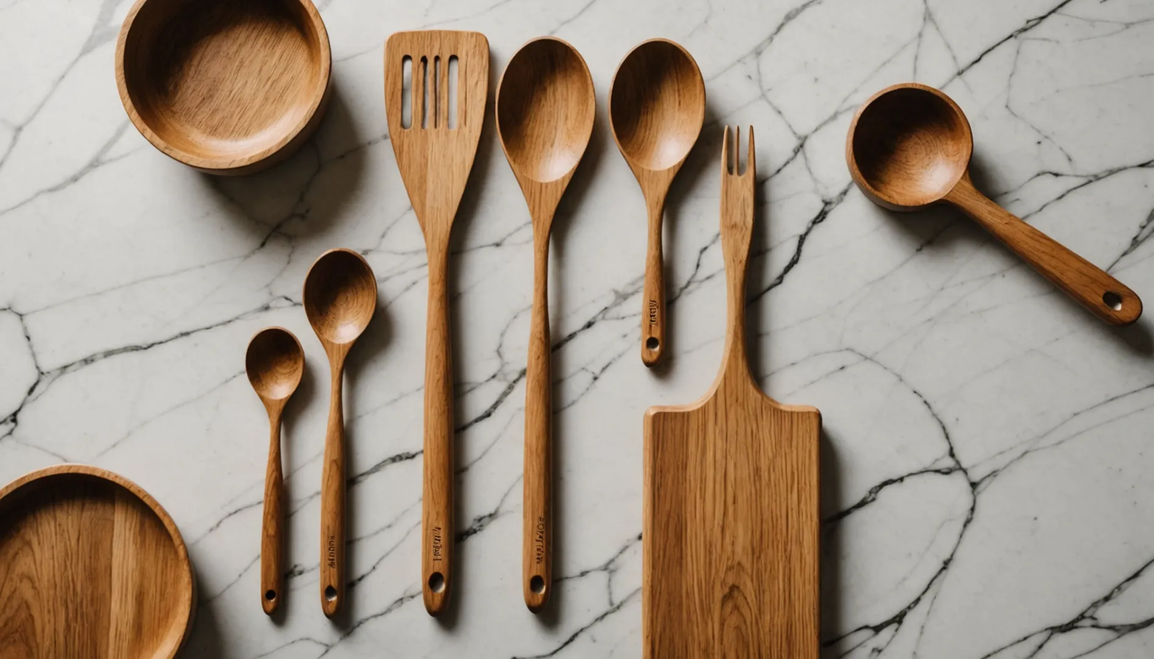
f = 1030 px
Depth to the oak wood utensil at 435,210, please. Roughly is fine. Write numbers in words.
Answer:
Five hundred twenty-eight millimetres
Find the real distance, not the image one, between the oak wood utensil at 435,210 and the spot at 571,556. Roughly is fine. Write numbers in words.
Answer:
One hundred ninety-one millimetres
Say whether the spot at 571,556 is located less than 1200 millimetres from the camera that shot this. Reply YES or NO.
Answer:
YES
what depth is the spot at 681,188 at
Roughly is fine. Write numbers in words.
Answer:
Five hundred thirty-nine millimetres
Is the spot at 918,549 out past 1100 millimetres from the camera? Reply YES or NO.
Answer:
NO
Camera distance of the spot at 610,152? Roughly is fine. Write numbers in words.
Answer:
Five hundred forty-two millimetres
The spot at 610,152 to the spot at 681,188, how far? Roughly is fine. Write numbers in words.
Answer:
Forty-two millimetres
